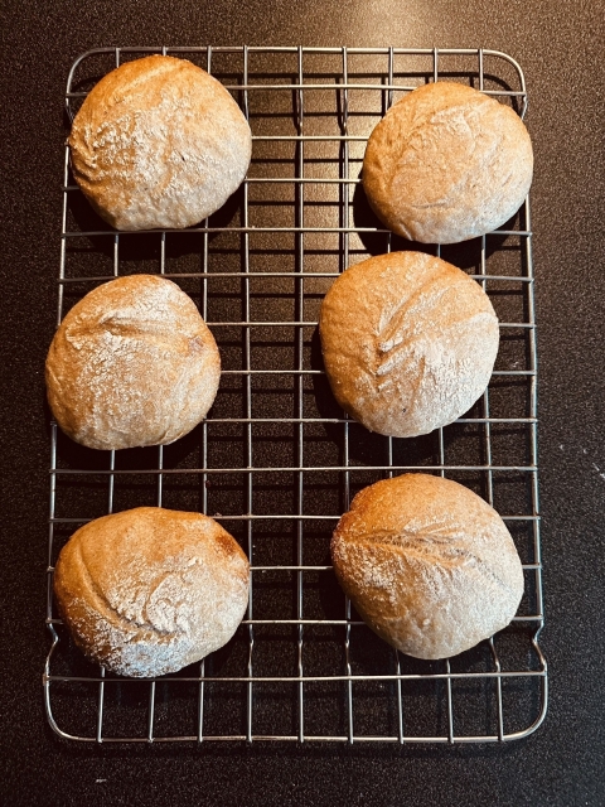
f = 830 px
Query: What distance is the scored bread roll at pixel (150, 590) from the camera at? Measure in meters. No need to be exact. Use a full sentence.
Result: The range from the camera to the scored bread roll at pixel (150, 590) is 0.44m.
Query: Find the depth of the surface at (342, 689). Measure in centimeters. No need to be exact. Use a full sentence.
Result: The range from the camera to the surface at (342, 689) is 49cm.
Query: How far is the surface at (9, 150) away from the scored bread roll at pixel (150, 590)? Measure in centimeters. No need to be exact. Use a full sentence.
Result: A straight line from the surface at (9, 150) to the scored bread roll at pixel (150, 590) would be 28cm long.
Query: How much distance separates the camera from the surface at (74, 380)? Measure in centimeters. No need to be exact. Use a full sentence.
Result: Looking through the camera, the surface at (74, 380) is about 46cm away.
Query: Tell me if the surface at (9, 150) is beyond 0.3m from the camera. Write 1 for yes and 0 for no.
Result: 1
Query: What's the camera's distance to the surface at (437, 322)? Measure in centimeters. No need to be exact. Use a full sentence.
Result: Seen from the camera, the surface at (437, 322) lies at a depth of 46cm.
